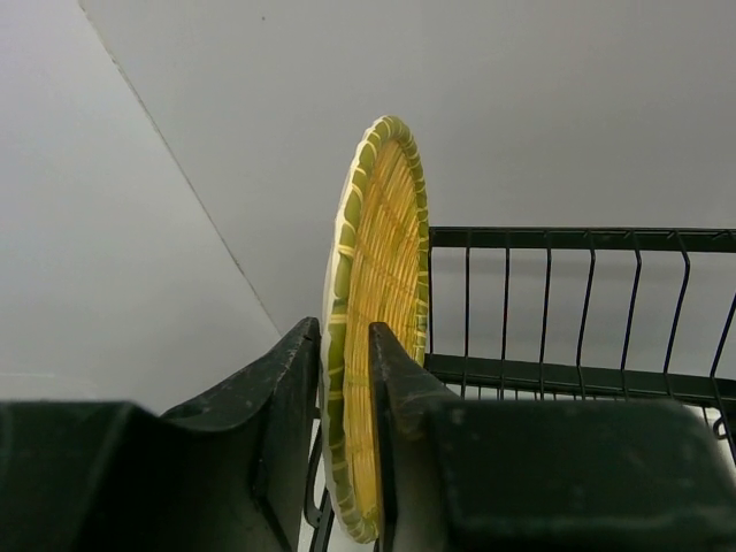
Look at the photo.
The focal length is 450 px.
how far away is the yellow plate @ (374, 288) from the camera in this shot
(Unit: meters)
I'd say 0.188m.
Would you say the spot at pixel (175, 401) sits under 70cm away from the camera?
yes
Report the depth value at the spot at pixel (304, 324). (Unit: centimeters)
That's 14.0cm.
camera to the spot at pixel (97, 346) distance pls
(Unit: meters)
Looks like 0.276m.
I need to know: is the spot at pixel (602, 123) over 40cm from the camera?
no
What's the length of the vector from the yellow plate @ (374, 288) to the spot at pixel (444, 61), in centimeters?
Estimated: 14.6cm.
